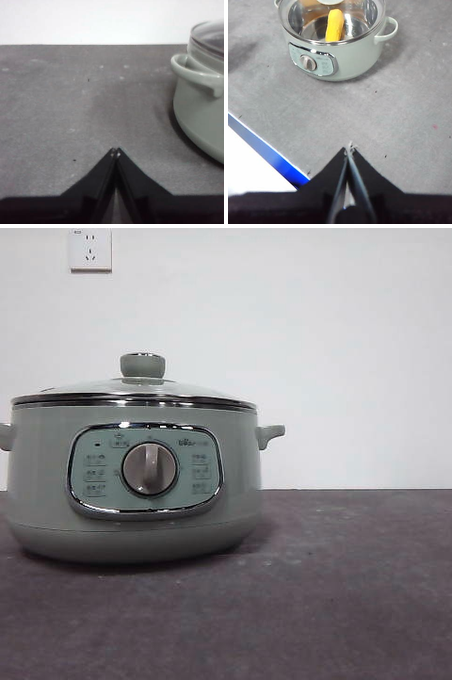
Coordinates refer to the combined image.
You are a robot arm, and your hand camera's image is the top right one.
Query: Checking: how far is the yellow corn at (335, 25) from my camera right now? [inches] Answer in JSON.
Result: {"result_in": 20.6}
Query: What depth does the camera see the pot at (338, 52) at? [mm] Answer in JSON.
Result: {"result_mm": 441}
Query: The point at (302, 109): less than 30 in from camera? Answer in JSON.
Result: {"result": true}
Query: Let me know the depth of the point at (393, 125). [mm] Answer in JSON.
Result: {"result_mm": 471}
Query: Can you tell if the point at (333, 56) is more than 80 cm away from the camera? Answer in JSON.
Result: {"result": false}
